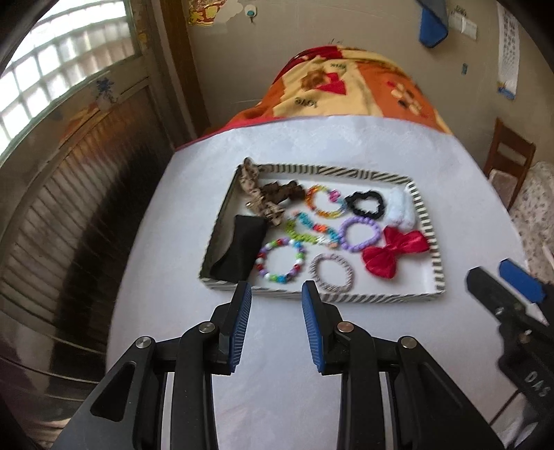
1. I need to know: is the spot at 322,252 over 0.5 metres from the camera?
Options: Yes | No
No
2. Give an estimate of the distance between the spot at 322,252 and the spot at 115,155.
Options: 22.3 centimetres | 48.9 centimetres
48.9 centimetres
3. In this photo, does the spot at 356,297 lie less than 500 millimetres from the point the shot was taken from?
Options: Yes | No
Yes
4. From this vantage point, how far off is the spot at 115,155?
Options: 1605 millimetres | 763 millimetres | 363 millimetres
363 millimetres
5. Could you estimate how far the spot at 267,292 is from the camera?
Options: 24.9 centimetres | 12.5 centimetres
24.9 centimetres
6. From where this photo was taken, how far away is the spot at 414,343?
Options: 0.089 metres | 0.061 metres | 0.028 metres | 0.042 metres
0.061 metres
